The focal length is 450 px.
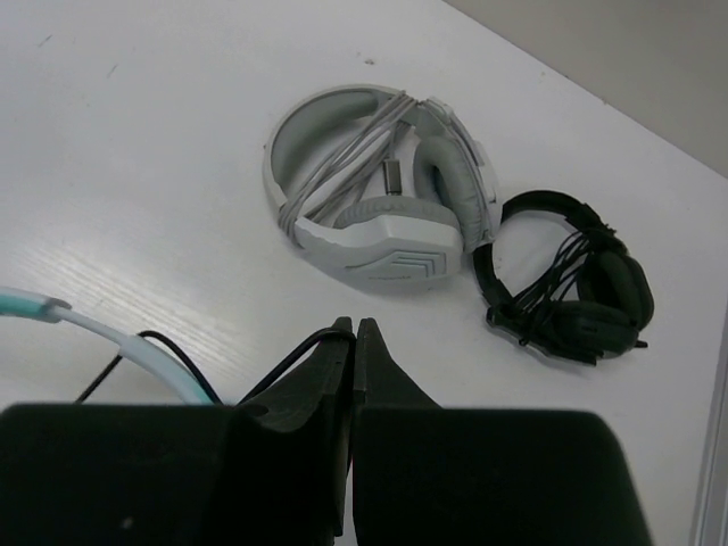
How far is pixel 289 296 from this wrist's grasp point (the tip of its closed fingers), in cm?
27.3

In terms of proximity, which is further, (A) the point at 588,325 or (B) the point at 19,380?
(A) the point at 588,325

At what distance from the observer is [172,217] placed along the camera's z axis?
0.40 meters

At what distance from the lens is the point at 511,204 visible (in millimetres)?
458

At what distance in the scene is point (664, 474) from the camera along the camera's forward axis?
460mm

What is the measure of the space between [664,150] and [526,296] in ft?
1.12

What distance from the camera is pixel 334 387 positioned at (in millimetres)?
88

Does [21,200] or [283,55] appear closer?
[21,200]

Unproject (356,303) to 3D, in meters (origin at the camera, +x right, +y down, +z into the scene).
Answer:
(-0.017, 0.032, 0.427)

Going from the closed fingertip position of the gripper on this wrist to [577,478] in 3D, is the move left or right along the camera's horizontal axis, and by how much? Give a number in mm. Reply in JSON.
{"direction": "right", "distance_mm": 20}

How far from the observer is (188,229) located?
40.5cm

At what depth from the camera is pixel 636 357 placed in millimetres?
490

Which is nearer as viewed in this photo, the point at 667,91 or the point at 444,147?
the point at 444,147

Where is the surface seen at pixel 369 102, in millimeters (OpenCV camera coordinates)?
(-5, -168, 449)

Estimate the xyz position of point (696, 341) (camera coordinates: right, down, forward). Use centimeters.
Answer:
(37.9, 8.5, 51.8)

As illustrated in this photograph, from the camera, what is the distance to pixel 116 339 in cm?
36.2

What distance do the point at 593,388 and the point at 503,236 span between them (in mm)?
186

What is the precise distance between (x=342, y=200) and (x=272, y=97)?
136 millimetres

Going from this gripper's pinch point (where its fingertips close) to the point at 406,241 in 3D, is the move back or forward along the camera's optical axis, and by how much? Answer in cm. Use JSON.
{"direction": "forward", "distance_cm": 20.7}

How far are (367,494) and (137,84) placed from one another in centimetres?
50.2

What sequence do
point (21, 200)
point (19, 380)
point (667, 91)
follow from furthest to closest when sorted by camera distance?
point (667, 91) > point (21, 200) > point (19, 380)

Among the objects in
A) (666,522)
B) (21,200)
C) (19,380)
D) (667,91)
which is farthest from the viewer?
(667,91)

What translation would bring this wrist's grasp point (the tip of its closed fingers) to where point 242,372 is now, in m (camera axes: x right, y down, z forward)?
(-0.107, 0.069, 0.235)

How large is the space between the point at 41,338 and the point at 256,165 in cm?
23.4

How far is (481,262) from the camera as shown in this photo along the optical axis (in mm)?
444

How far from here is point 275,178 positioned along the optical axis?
1.273ft

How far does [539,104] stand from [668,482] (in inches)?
17.75
